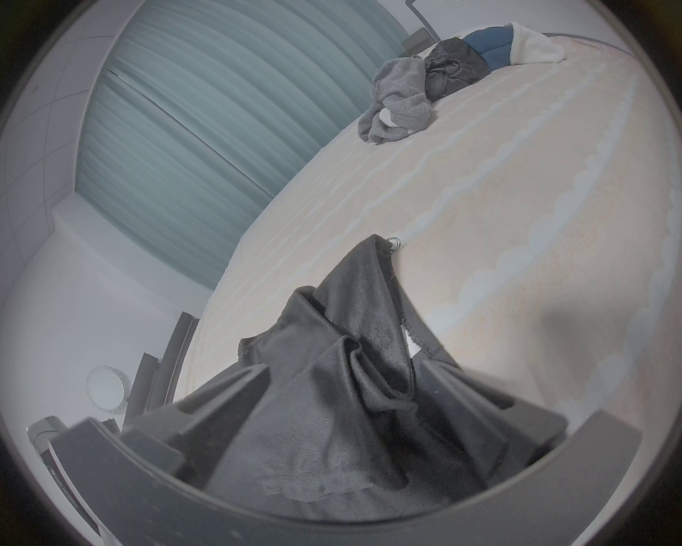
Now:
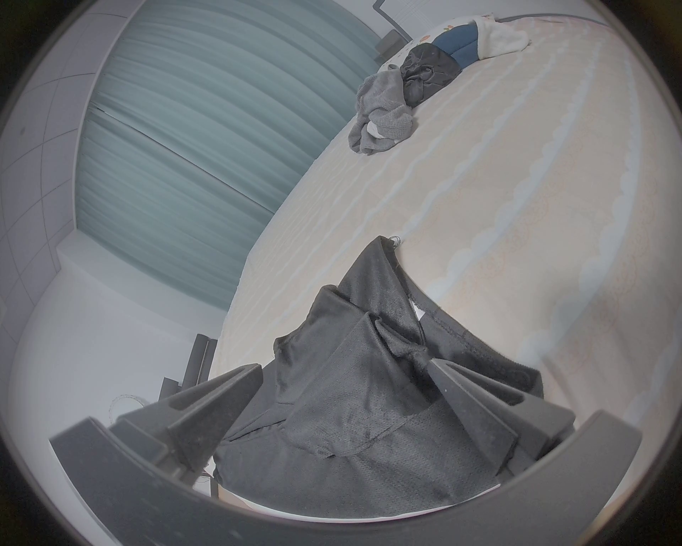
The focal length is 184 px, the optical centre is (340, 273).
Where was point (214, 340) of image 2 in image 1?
[197, 321]
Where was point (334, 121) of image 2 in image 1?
[347, 111]
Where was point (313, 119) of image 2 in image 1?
[327, 106]
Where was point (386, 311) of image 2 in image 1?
[370, 337]
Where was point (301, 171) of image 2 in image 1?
[306, 158]
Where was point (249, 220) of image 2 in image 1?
[248, 202]
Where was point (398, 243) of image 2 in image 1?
[396, 247]
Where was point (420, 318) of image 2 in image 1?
[413, 355]
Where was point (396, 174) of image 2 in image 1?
[405, 165]
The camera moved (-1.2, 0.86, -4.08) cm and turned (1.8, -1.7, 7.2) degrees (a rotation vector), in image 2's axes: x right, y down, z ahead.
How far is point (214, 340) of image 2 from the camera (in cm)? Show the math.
Same point in image 1: (197, 321)
Lens distortion: too large to triangulate
Depth ~ 195.6 cm
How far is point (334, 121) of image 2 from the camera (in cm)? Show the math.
Same point in image 1: (347, 111)
Lens distortion: too large to triangulate
Depth ~ 115.7 cm
